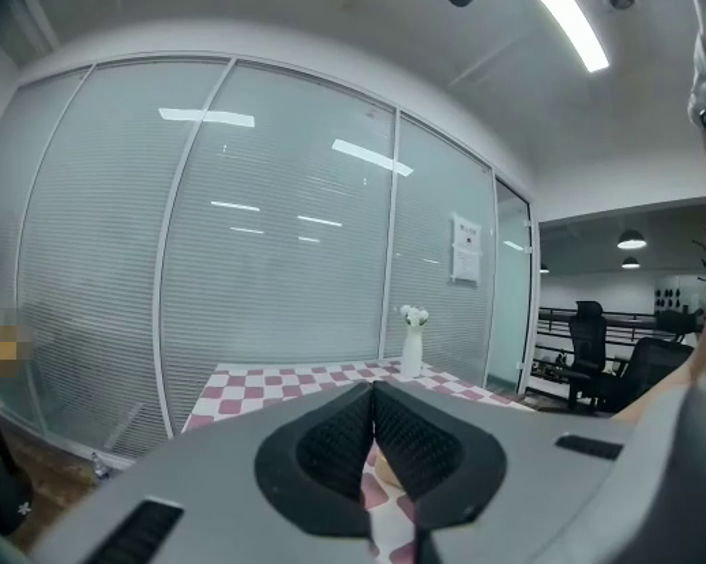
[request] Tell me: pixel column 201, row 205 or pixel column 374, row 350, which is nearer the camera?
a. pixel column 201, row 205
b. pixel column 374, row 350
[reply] a
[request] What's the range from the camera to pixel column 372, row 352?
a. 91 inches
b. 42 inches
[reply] b
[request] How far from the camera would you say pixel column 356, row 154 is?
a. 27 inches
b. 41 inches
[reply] b
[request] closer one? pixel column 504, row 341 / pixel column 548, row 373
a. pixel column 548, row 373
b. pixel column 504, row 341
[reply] b
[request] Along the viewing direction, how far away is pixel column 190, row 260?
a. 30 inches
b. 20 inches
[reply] a
